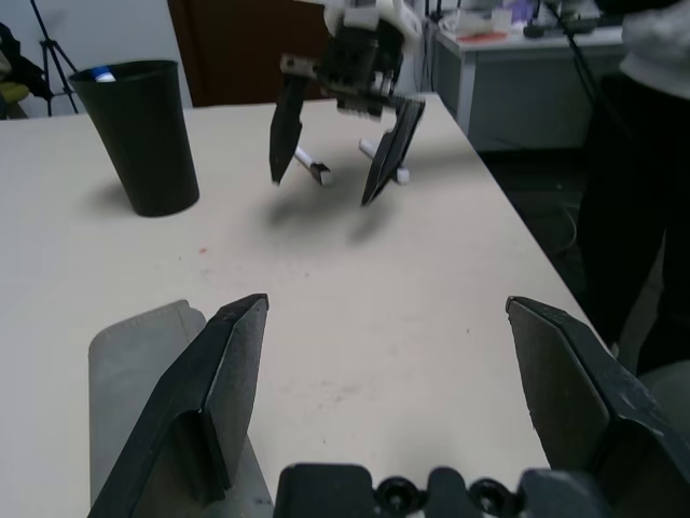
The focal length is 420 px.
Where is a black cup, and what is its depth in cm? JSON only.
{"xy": [135, 110], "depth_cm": 31.1}
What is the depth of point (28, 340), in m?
0.25
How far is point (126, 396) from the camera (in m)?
0.18
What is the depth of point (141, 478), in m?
0.06
